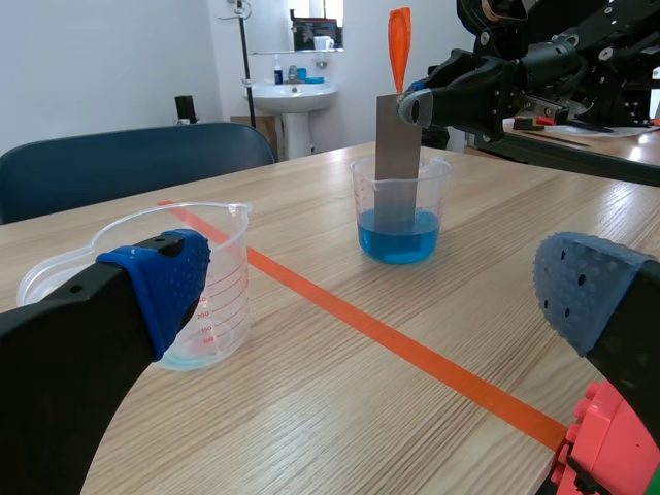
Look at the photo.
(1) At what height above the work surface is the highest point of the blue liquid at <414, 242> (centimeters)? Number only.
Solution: 4.5
